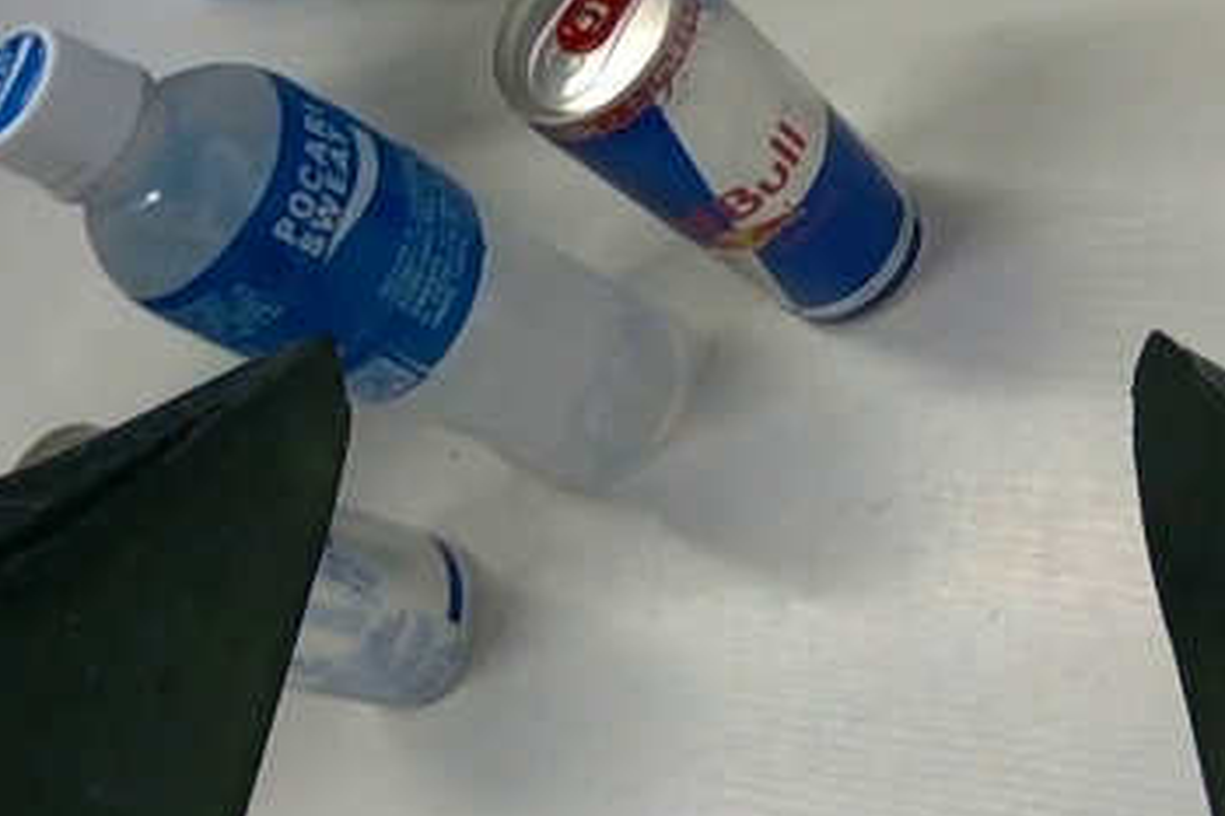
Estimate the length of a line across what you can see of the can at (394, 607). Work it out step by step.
Physical size ≈ 5.0 cm
Edge pixels: (371, 702), (414, 529)
Apparent size = √((414 − 371)² + (702 − 529)²) = 178 px
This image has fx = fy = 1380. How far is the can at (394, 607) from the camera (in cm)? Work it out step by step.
Distance from the camera = focal length × physical size / apparent size = 1380 × 5.0 / 178 = 38.8 cm
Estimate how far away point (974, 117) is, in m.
0.41
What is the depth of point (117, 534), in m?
0.10
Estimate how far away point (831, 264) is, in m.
0.37
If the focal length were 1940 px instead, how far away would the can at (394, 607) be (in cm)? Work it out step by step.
Distance from the camera = focal length × physical size / apparent size = 1940 × 5.0 / 178 = 54.5 cm
